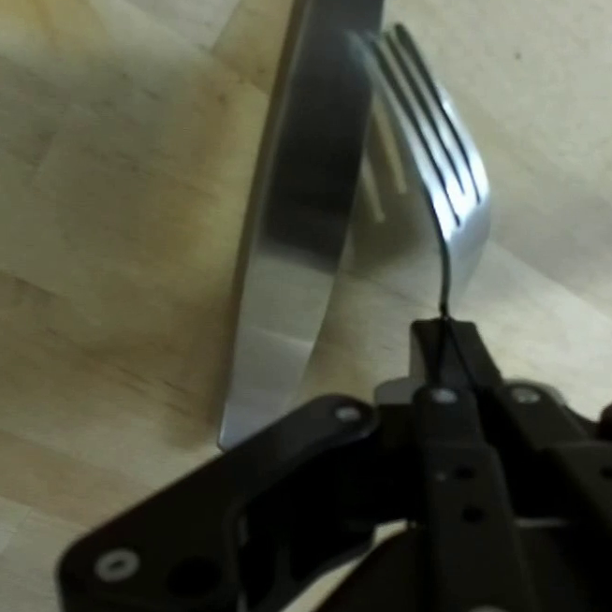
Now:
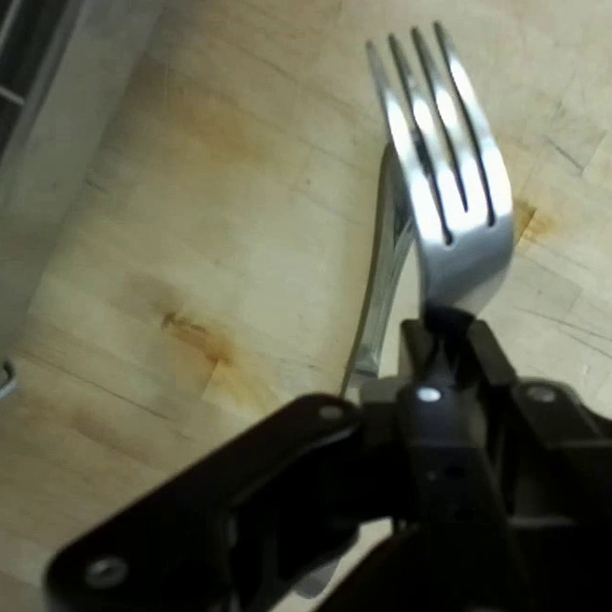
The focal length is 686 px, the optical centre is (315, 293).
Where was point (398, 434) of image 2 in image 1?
on the gripper
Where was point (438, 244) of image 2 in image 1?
moved
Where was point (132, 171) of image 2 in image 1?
out of view
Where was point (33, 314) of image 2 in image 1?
out of view
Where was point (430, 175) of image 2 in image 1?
moved
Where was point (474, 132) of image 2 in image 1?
moved
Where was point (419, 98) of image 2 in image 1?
moved
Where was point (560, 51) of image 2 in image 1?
out of view
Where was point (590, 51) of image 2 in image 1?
out of view
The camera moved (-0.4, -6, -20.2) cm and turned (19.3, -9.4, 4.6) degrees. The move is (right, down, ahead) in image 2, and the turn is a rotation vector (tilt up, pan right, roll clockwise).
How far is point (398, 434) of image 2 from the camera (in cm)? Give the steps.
Match in image 1: it moves with the camera, so can't triangulate
Depth ≈ 11.3 cm
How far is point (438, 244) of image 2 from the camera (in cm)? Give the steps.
Match in image 1: it moved, so can't triangulate
Depth ≈ 14.7 cm
